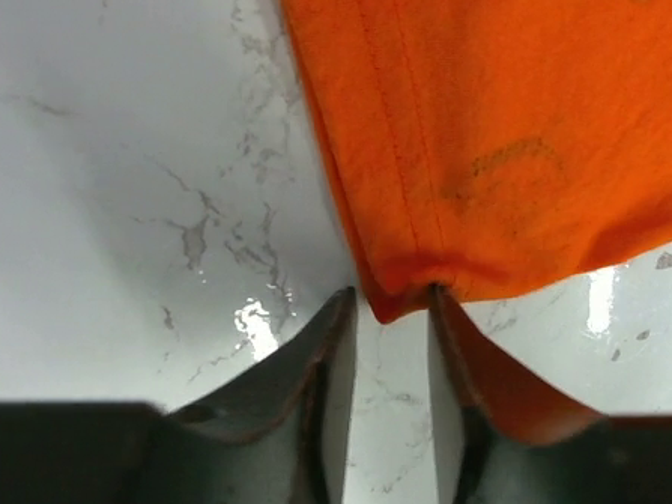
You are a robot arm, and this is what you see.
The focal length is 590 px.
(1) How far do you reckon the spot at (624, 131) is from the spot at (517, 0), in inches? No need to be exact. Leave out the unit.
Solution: 2
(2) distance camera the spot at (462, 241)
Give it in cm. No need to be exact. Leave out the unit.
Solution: 15
